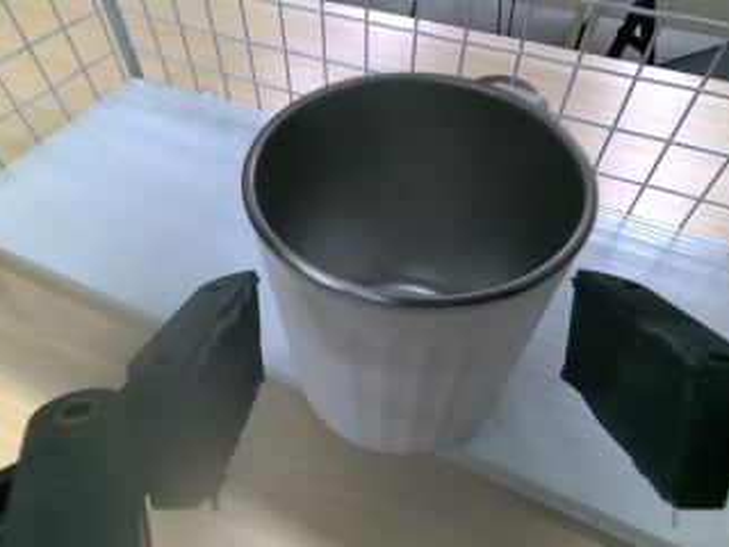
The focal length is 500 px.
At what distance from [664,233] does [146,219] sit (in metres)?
0.265

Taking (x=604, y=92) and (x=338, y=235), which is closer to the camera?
(x=338, y=235)

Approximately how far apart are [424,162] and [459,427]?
0.085 meters

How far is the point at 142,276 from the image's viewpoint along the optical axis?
23.4 cm

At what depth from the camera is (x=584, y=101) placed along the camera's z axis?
0.343 meters

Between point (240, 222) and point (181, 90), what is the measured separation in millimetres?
141

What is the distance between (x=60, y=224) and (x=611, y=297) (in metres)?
0.265

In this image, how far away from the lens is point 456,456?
0.185 meters

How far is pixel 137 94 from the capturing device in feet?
1.099

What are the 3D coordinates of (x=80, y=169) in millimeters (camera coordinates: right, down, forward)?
(-163, -60, 285)

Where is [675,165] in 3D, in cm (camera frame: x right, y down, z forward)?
(18.8, -6.5, 29.4)

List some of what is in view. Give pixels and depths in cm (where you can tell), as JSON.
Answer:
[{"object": "wire basket", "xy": [686, 126]}, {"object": "mug", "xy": [418, 245], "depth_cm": 18.2}]

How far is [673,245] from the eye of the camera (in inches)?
9.57

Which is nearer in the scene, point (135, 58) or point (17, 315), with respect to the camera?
point (17, 315)

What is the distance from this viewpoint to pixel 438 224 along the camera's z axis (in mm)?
176

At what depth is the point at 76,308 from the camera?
0.799 feet

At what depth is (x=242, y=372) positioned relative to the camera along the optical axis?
9.4cm

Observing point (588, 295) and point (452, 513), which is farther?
point (452, 513)
